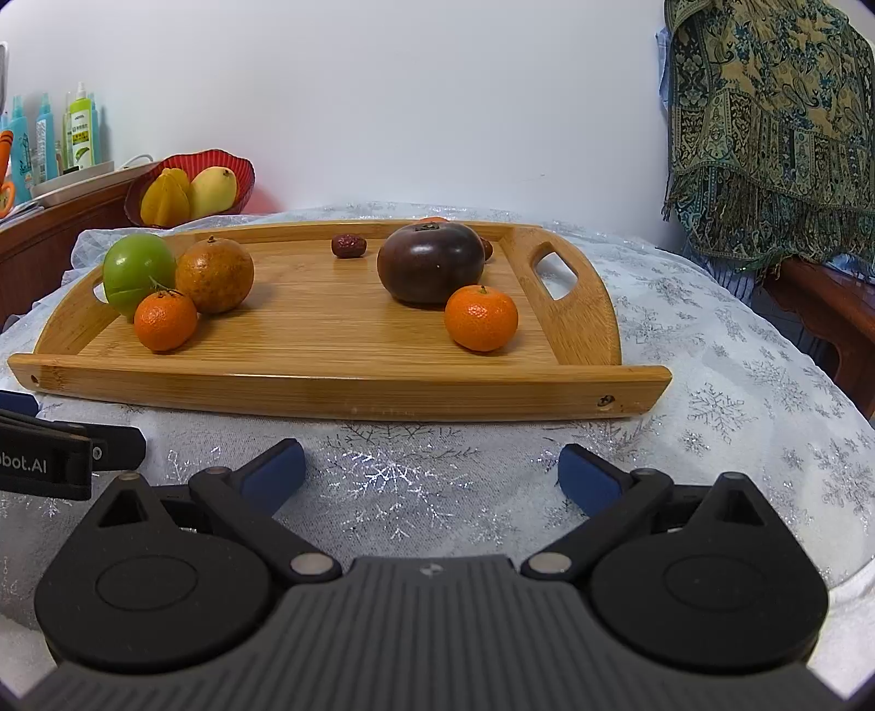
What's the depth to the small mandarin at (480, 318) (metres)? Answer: 0.197
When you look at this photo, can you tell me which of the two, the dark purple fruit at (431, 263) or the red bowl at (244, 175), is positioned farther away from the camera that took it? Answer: red bowl
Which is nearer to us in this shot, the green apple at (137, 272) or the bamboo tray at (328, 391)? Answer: bamboo tray
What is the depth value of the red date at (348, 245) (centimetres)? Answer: 32.3
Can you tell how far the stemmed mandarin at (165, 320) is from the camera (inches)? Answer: 7.5
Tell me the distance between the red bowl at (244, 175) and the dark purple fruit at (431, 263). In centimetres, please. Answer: 50.0
